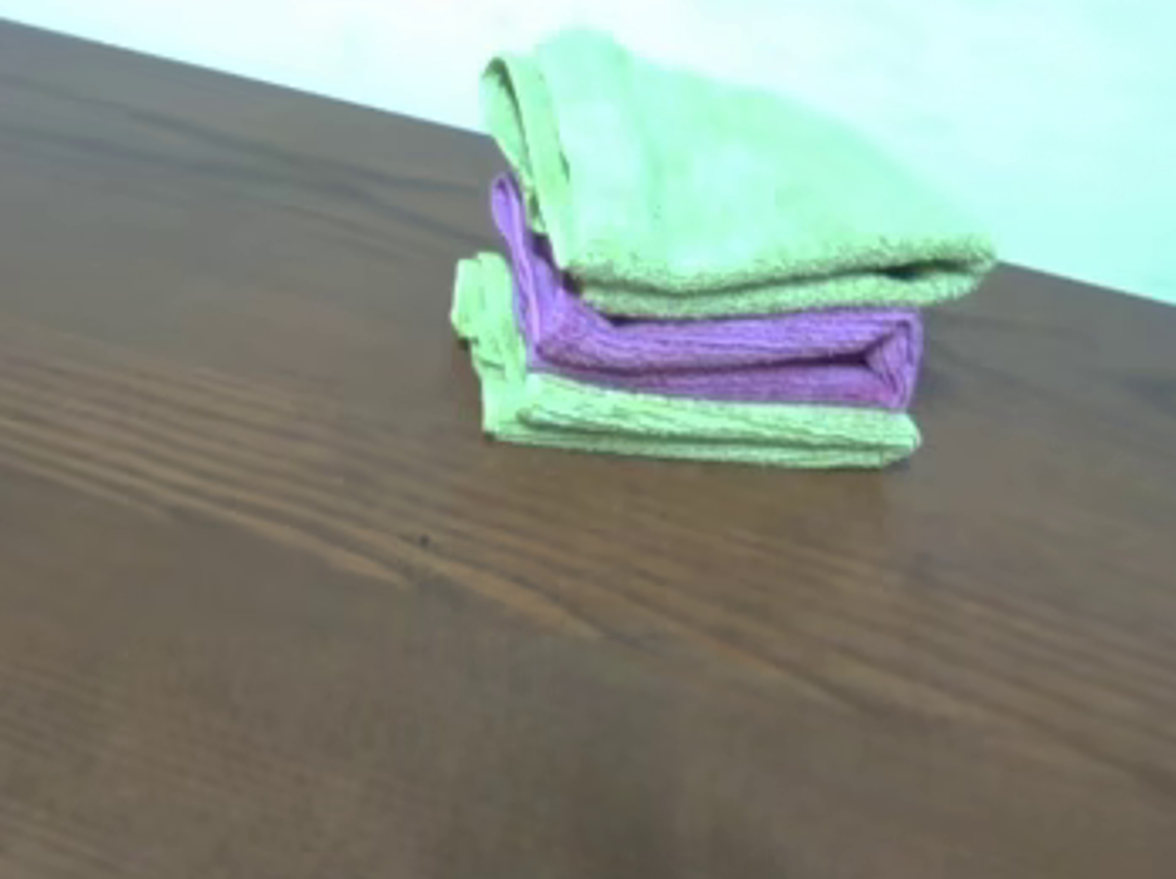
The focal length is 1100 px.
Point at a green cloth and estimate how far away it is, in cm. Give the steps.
Pixel: (719, 207)
Opposite edges: (492, 134), (957, 295)
Size in pixels = sqrt((957 - 492)^2 + (295 - 134)^2) = 492 px
True size ≈ 16.5 cm
Depth = focal length * true size / size in pixels = 1100 * 16.5 / 492 = 36.9 cm
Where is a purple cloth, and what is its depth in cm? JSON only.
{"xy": [833, 358], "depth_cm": 37.9}
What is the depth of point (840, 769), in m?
0.301
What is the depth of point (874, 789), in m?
0.298
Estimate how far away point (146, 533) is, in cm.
33.0
